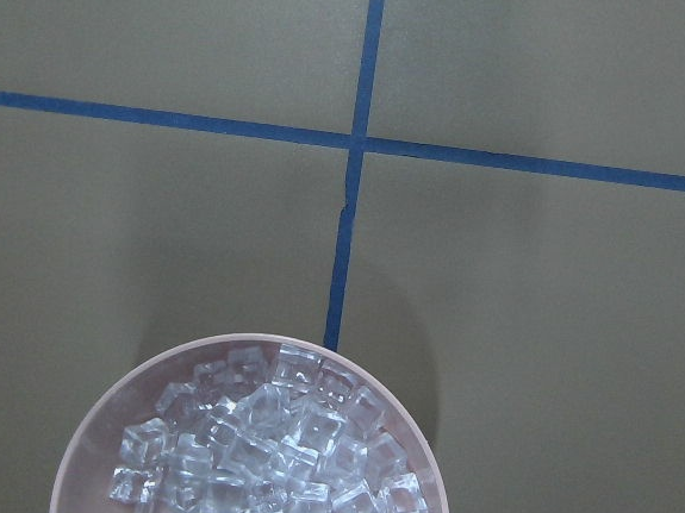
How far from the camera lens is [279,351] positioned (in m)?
0.31

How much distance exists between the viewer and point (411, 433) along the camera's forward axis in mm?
278

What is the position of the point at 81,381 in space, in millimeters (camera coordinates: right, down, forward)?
(-177, 85, 377)

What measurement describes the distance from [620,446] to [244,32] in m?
0.38

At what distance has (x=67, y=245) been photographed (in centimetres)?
37.9

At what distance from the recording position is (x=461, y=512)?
36.8 centimetres

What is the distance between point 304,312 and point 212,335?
6.4 centimetres

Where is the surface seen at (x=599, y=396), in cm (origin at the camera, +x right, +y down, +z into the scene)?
(17.3, 9.4, 36.7)

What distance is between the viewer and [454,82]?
1.222 feet

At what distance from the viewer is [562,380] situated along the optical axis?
0.37 meters

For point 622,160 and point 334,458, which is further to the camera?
point 622,160

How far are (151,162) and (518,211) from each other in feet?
0.82

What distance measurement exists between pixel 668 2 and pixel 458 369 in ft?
0.94

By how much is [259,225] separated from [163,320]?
9.1 cm

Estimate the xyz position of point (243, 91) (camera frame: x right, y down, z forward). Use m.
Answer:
(-0.067, -0.113, 0.377)

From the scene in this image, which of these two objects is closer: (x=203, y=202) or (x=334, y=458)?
(x=334, y=458)

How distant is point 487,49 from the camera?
1.221 ft

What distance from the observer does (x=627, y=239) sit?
1.206 feet

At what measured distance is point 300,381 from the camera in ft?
1.03

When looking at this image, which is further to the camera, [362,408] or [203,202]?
[203,202]

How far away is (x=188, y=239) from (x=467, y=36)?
235mm
